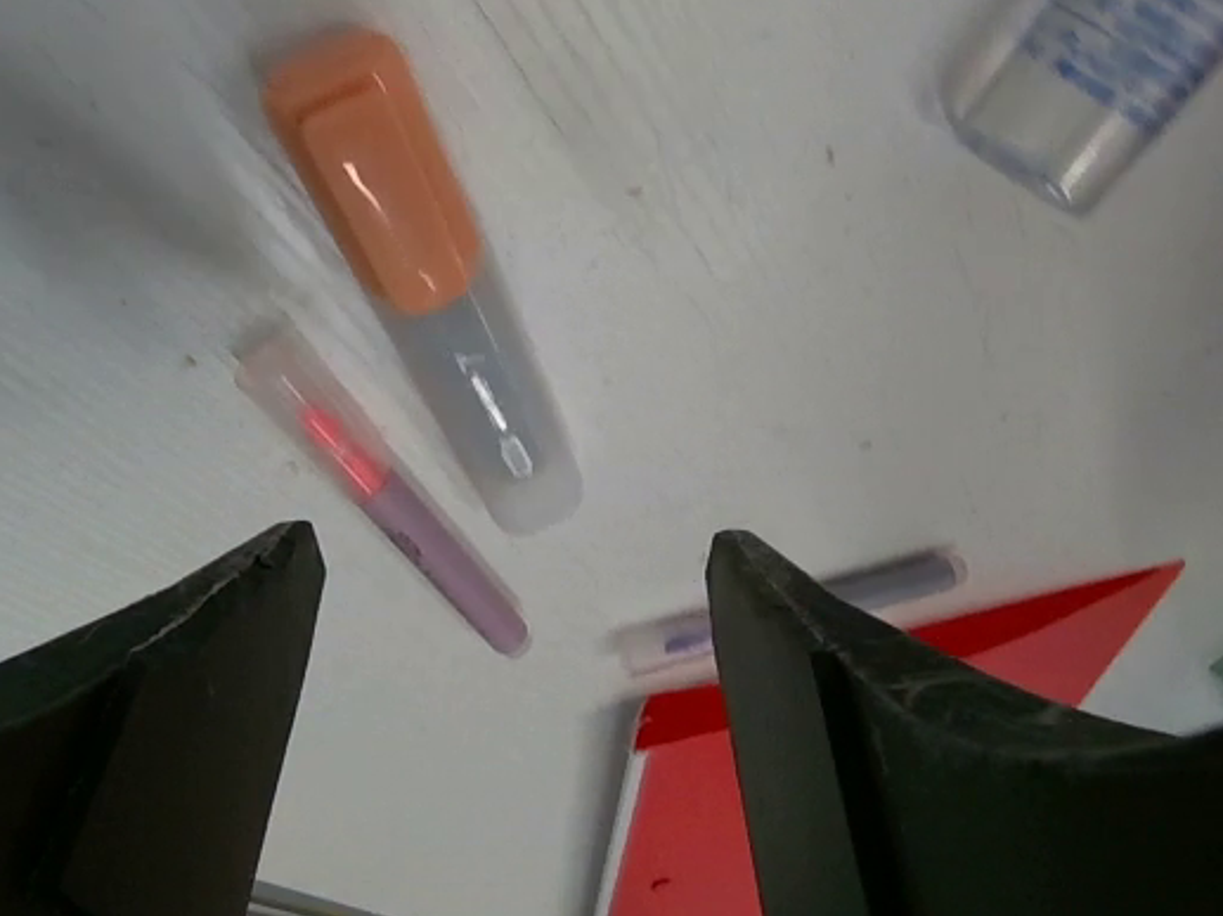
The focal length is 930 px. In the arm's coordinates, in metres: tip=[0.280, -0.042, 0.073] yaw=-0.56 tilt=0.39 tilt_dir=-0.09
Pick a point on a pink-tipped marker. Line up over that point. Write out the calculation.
Pink-tipped marker: pixel (285, 375)
Where the gripper would land: (423, 347)
Offset right in the image ≈ -0.029 m
Offset up in the image ≈ -0.001 m
Image right, in the arm's axes = (cos(yaw), sin(yaw)) = (cos(-0.56), sin(-0.56)) = (0.847, -0.531)
Image up, in the arm's axes = (-sin(yaw), cos(yaw)) = (0.531, 0.847)
Move = offset right × image right + offset up × image up = -0.029 × (0.847, -0.531) + (-0.001) × (0.531, 0.847) = (-0.025, 0.015) m
Target = tip + move = (0.280, -0.042) + (-0.025, 0.015) = (0.255, -0.027) m
Distance to move = √((-0.025)² + 0.015²) = 0.029 m
Lined up already (within 0.02 m)? 0.029 ≥ 0.02, so no
